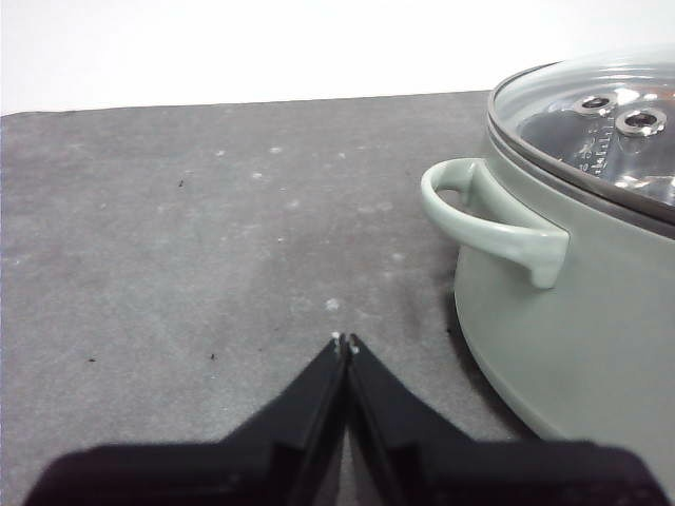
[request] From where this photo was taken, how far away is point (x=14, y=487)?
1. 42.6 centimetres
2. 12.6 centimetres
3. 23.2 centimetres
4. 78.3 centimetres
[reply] 3
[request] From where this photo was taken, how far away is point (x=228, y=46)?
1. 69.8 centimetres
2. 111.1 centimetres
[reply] 1
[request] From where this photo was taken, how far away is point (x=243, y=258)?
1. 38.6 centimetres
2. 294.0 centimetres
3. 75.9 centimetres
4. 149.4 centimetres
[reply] 1
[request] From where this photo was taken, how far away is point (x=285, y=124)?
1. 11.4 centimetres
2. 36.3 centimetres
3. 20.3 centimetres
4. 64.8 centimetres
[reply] 4
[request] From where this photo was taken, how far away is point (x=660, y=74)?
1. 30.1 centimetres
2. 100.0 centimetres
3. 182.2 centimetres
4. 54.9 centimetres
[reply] 1
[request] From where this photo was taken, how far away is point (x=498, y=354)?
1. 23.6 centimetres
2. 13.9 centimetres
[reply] 1
